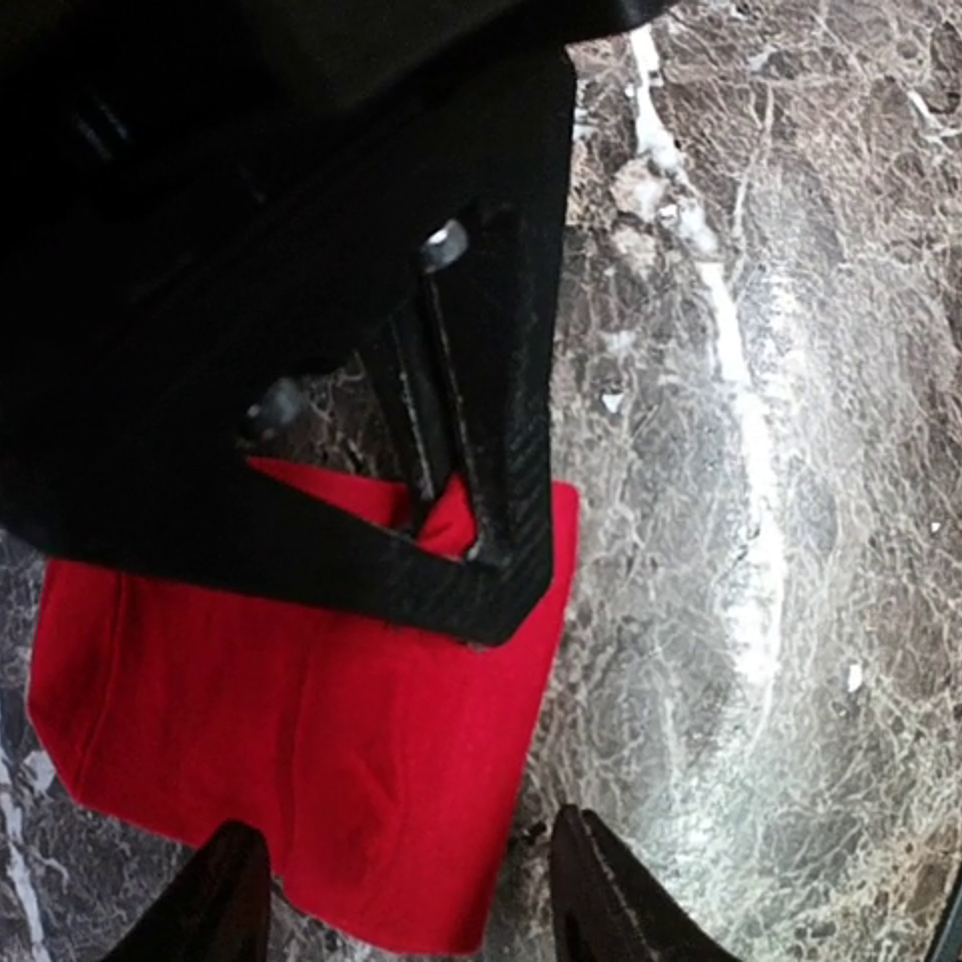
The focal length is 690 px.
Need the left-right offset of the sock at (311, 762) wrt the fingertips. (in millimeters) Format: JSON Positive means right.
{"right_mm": -15}
